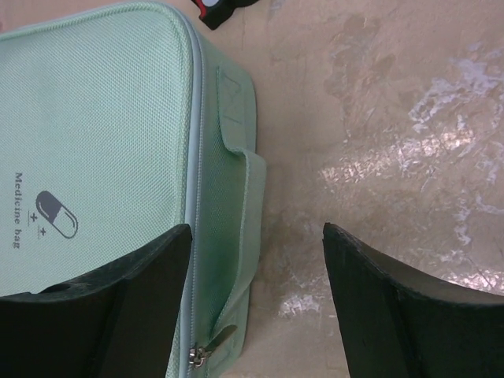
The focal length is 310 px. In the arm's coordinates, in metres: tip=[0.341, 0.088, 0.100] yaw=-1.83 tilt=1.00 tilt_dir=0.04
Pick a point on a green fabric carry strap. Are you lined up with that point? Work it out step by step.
Green fabric carry strap: pixel (231, 117)
Spot straight below the gripper: (305, 224)
Offset right in the image ≈ -0.029 m
Offset up in the image ≈ 0.067 m
Image right, in the arm's axes = (cos(yaw), sin(yaw)) = (cos(-1.83), sin(-1.83)) = (-0.256, -0.967)
Image up, in the arm's axes = (-sin(yaw), cos(yaw)) = (0.967, -0.256)
Move = offset right × image right + offset up × image up = -0.029 × (-0.256, -0.967) + 0.067 × (0.967, -0.256) = (0.072, 0.011) m
Target = tip + move = (0.341, 0.088) + (0.072, 0.011) = (0.413, 0.099) m
Length of the move = √(0.072² + 0.011²) = 0.073 m
Lined up (within 0.02 m)? 0.073 ≥ 0.02, so no
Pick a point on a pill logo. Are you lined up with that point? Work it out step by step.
Pill logo: pixel (51, 209)
Spot straight below the gripper: (305, 224)
Offset right in the image ≈ -0.137 m
Offset up in the image ≈ 0.011 m
Image right, in the arm's axes = (cos(yaw), sin(yaw)) = (cos(-1.83), sin(-1.83)) = (-0.256, -0.967)
Image up, in the arm's axes = (-sin(yaw), cos(yaw)) = (0.967, -0.256)
Move = offset right × image right + offset up × image up = -0.137 × (-0.256, -0.967) + 0.011 × (0.967, -0.256) = (0.046, 0.130) m
Target = tip + move = (0.341, 0.088) + (0.046, 0.130) = (0.387, 0.218) m
Length of the move = √(0.046² + 0.130²) = 0.138 m
Lined up (within 0.02 m)? 0.138 ≥ 0.02, so no
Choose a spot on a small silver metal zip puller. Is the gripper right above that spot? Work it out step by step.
Small silver metal zip puller: pixel (200, 353)
Spot straight below the gripper: (305, 224)
Offset right in the image ≈ -0.035 m
Offset up in the image ≈ -0.067 m
Image right, in the arm's axes = (cos(yaw), sin(yaw)) = (cos(-1.83), sin(-1.83)) = (-0.256, -0.967)
Image up, in the arm's axes = (-sin(yaw), cos(yaw)) = (0.967, -0.256)
Move = offset right × image right + offset up × image up = -0.035 × (-0.256, -0.967) + (-0.067) × (0.967, -0.256) = (-0.056, 0.051) m
Target = tip + move = (0.341, 0.088) + (-0.056, 0.051) = (0.285, 0.139) m
Length of the move = √((-0.056)² + 0.051²) = 0.076 m
Lined up (within 0.02 m)? 0.076 ≥ 0.02, so no
